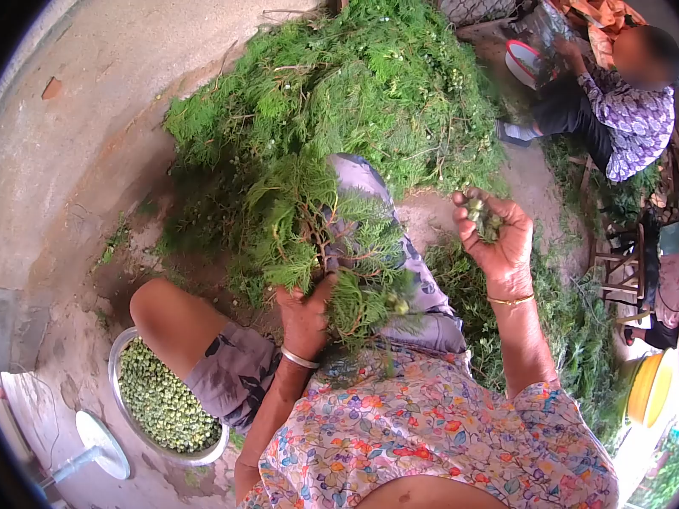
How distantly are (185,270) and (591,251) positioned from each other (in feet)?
5.493

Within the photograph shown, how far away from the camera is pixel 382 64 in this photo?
0.589 meters

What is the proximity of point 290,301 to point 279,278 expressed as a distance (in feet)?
0.107

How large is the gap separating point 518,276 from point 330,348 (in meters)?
0.262

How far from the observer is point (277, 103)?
1.977 ft

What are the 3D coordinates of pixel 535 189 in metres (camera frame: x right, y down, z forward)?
(0.795, -0.268, 0.817)

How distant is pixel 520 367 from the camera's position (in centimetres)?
26.5

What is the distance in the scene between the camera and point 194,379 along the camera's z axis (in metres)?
0.303

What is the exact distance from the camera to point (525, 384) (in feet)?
0.849

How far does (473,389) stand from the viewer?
23.6 centimetres

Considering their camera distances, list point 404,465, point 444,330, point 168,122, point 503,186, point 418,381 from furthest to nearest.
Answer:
point 503,186, point 168,122, point 444,330, point 418,381, point 404,465

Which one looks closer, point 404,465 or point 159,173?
point 404,465

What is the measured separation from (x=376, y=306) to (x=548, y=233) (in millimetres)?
946

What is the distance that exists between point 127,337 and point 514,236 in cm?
95.7

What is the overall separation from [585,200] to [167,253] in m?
1.791

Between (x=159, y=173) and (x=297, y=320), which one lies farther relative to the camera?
(x=159, y=173)

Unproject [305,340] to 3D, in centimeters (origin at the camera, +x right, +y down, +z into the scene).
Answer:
(-4.1, 10.1, 29.5)

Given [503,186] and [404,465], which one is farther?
[503,186]

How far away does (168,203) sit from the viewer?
0.768m

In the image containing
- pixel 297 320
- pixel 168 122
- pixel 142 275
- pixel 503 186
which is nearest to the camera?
pixel 297 320

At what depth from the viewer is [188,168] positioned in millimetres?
744

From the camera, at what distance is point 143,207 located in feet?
2.496

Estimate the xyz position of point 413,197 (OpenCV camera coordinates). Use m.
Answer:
(0.232, -0.181, 0.788)
